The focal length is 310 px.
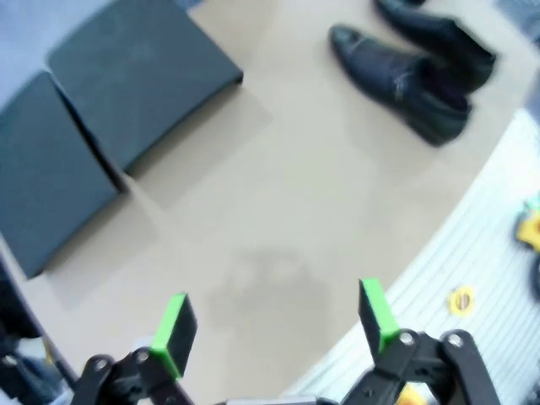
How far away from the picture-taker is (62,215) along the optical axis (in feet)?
1.151

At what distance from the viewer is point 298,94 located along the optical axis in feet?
1.497

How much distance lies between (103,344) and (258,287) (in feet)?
0.859

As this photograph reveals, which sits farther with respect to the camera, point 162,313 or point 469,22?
point 469,22

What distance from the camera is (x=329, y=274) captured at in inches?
16.26

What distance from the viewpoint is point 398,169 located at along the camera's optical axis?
0.438 meters

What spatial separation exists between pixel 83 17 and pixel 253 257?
0.653 meters

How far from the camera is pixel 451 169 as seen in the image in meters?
0.440

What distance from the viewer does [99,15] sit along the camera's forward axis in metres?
0.356

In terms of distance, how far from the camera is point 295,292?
40.9cm

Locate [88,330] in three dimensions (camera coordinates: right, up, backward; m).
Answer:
(-0.286, -0.191, -0.392)

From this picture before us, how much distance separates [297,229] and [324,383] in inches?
12.72

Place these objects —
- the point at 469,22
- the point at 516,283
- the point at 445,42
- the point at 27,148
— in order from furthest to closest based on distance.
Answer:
the point at 516,283 > the point at 469,22 > the point at 445,42 > the point at 27,148

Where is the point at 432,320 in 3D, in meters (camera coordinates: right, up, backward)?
(0.324, -0.227, -0.531)

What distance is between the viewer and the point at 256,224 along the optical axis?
42.3cm

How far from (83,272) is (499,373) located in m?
0.886

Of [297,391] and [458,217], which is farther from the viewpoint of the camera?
[458,217]
